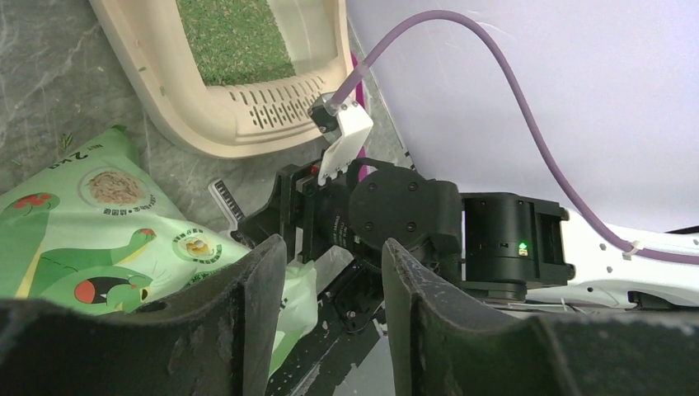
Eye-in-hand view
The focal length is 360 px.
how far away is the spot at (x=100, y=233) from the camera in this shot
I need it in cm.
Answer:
24.6 centimetres
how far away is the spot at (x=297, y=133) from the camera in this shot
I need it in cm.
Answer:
40.2 centimetres
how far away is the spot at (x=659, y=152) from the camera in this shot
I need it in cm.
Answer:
53.0 centimetres
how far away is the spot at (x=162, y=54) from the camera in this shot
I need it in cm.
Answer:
29.1 centimetres
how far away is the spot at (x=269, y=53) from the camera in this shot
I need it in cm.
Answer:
49.5 centimetres
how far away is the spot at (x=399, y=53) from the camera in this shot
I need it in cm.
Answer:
68.7 centimetres
